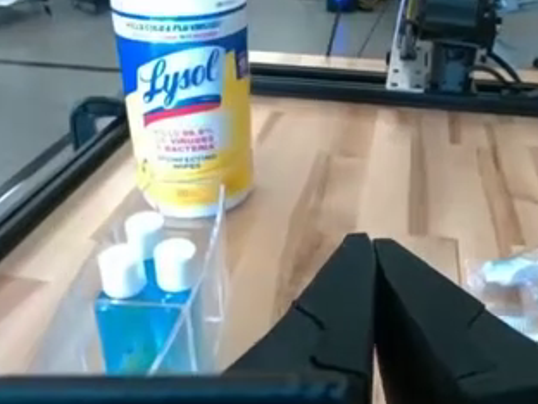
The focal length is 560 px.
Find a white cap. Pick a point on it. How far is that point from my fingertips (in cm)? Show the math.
Where the fingertips would meet: pixel (372, 260), depth ≈ 11.0 cm
White cap: pixel (175, 263), depth ≈ 31.2 cm
Forward = object depth − fingertip depth = 31.2 − 11.0 = 20.2 cm
Right of the fingertips ≈ -9.2 cm
Down from the fingertips ≈ 3.7 cm
Total distance = √(forward² + right² + down²) = √(20.2² + (-9.2)² + 3.7²) = 22.5 cm
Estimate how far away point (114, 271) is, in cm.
30.4
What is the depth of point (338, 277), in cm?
8.6
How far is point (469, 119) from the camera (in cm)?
71.4
